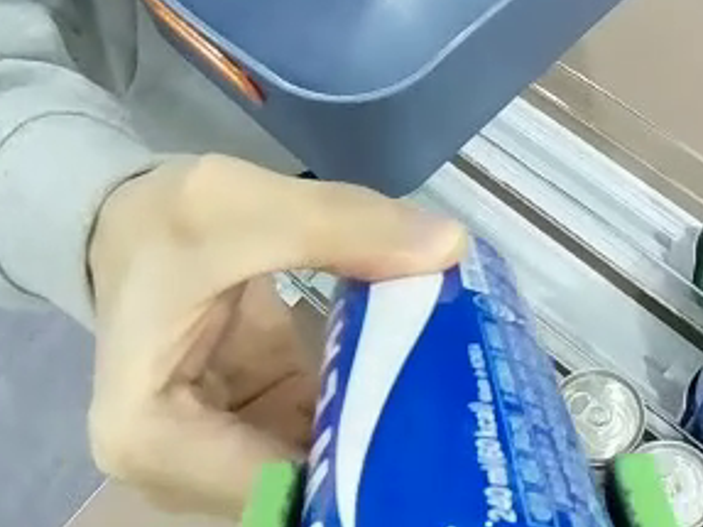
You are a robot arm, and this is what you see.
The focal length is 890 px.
more remote of the blue can at (x=451, y=476) and the spot at (x=121, y=28):
The spot at (x=121, y=28)
the spot at (x=630, y=476) to the blue can at (x=451, y=476) dist:
36mm
the spot at (x=11, y=185) or the spot at (x=366, y=310) in front:
The spot at (x=366, y=310)
the spot at (x=211, y=427) z distance from camera:
208mm
d(the spot at (x=121, y=28), the spot at (x=366, y=310)):
373mm
